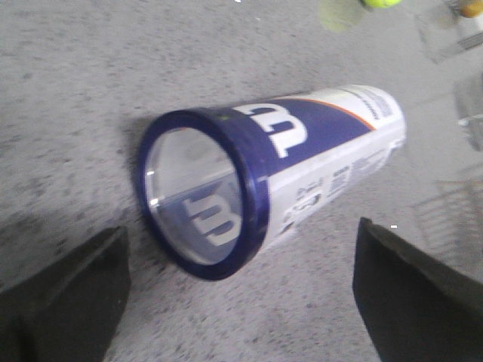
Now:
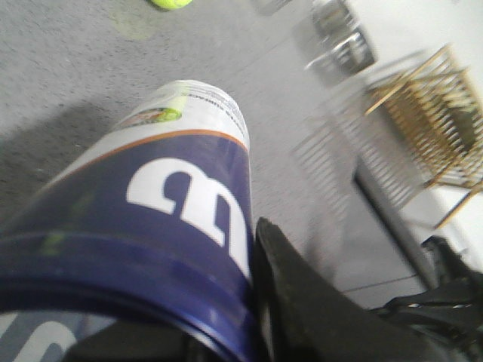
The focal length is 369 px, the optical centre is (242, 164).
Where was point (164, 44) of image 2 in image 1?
[359, 32]
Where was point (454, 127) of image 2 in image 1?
out of view
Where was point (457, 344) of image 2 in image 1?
out of view
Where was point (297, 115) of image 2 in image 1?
[451, 146]
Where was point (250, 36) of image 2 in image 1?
[422, 62]
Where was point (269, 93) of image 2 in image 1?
[430, 114]
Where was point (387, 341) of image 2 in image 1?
on the gripper
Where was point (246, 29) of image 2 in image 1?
[420, 54]
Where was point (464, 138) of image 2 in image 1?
out of view
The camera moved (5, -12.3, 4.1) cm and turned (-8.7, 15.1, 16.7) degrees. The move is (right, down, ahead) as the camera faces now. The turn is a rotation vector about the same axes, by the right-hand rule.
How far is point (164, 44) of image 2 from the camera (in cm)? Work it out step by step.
Match in image 1: (359, 32)
Lens distortion: small
Without the rotation = (359, 32) rotated by (8.7, -15.1, -16.7) degrees = (212, -45)
Disparity in y = -45 − 44 = -89 px
Pixels from centre = -45 − 164 = -209 px
Depth = (focal length × move down − pixels from centre × move ahead) / disparity = (369 × (-12.3) − (-209) × 4.1) / (-89) = (-4538.7 − (-856.9)) / (-89) = -3681.8 / (-89) = 41.4 cm
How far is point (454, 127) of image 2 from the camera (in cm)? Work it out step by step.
Match in image 1: out of view, so can't triangulate
Depth by eye ≈ 106.7 cm
